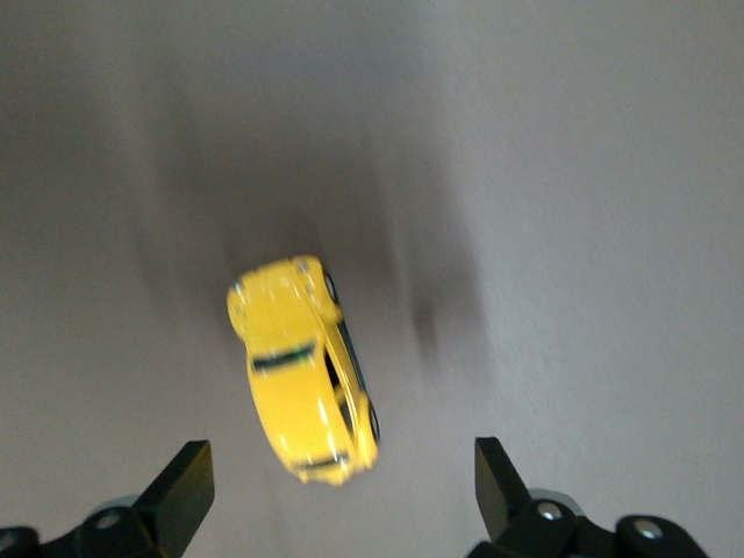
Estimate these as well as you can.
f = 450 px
For the car, the width is 47 millimetres.
The distance from the camera to the car comes out to 176 millimetres.
The estimate for the length of the car is 98 millimetres.
